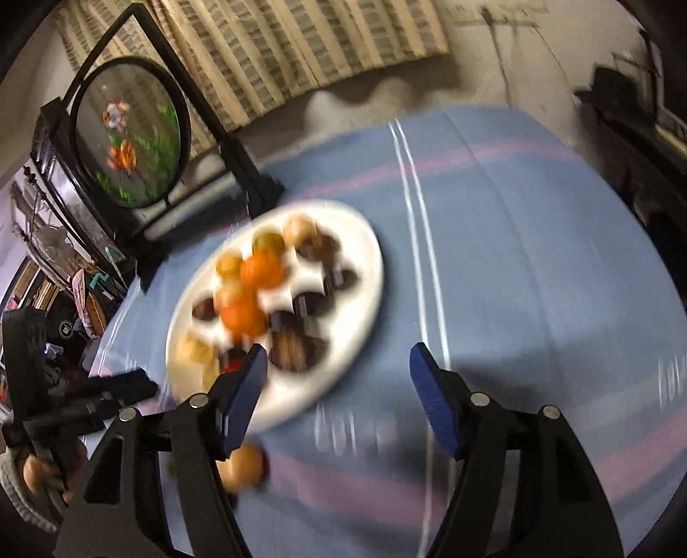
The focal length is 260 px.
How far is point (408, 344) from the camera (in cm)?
17.5
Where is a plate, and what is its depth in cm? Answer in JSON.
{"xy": [184, 376], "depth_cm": 22.3}
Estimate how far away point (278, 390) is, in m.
0.192
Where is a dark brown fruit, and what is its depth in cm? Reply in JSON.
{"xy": [308, 304], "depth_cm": 20.9}
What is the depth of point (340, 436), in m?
0.156
